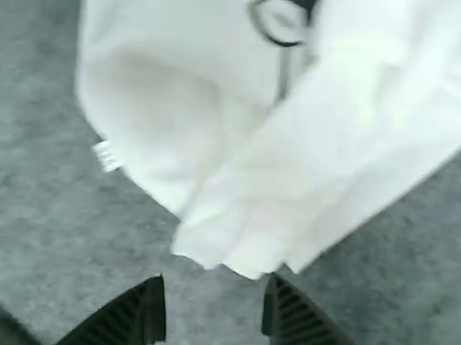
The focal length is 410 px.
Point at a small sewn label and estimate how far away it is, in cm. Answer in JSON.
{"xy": [110, 164], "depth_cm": 20.2}
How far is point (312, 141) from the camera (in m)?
0.179
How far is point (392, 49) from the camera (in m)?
0.169
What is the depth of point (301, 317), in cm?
10.8
